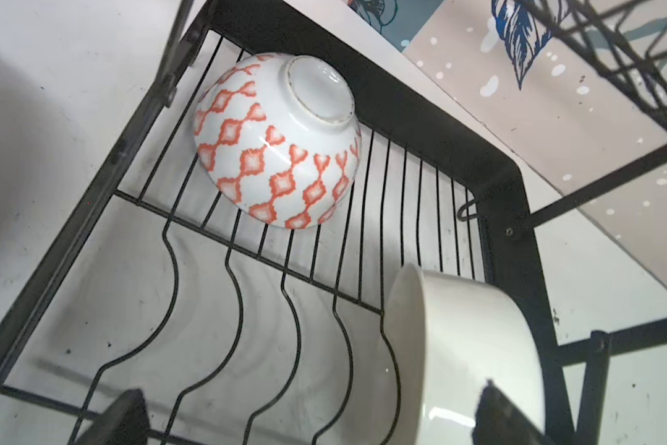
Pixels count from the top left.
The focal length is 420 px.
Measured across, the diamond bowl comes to 10.2cm.
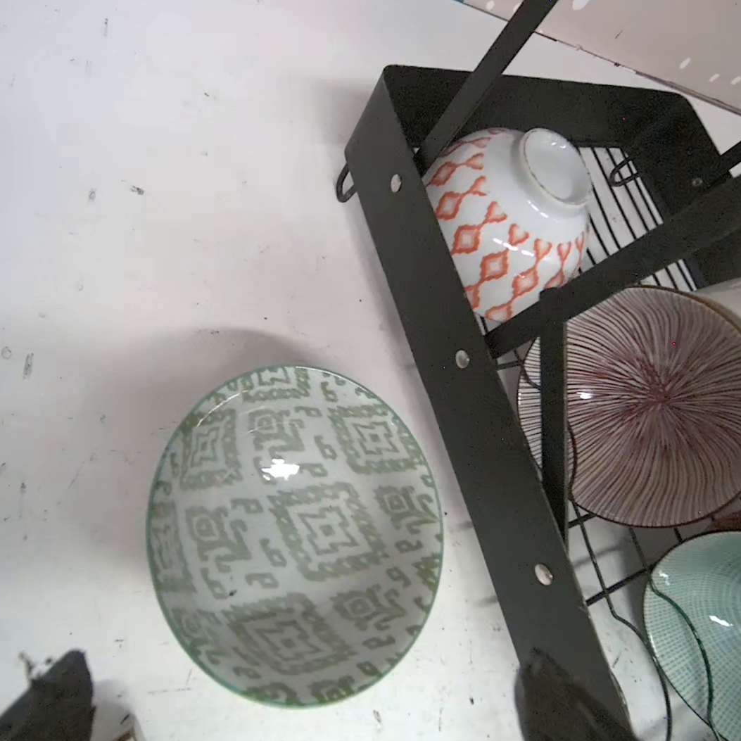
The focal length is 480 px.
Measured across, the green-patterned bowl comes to 11.7cm.
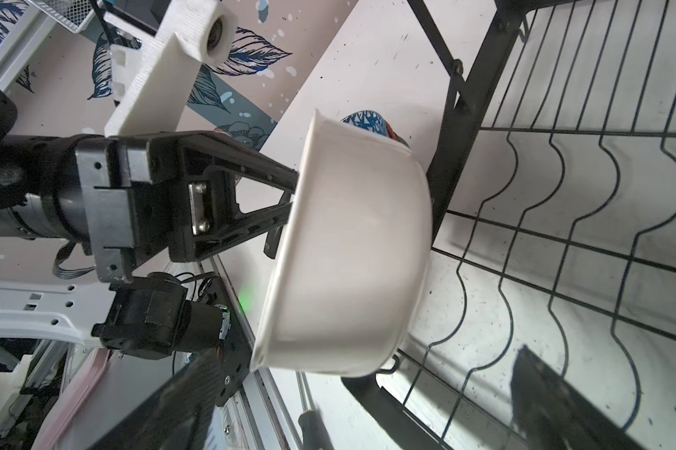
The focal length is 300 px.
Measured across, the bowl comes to 5.1cm.
